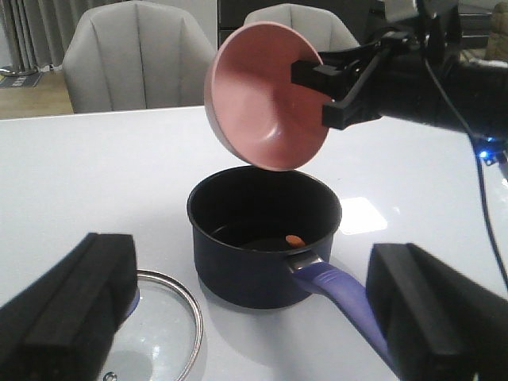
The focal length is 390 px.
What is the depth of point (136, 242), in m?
0.500
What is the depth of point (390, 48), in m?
0.334
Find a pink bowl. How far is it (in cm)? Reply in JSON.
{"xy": [263, 117], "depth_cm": 38.8}
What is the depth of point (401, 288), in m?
0.090
